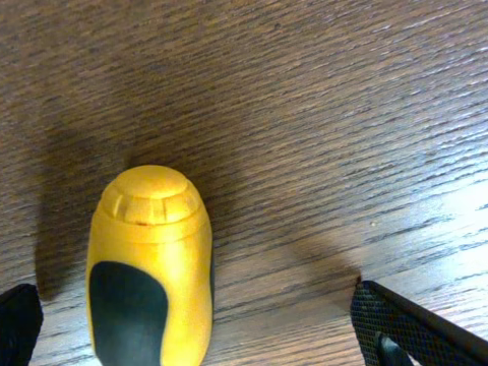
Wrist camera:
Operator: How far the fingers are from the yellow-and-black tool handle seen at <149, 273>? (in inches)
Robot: Something like 1.4 in.
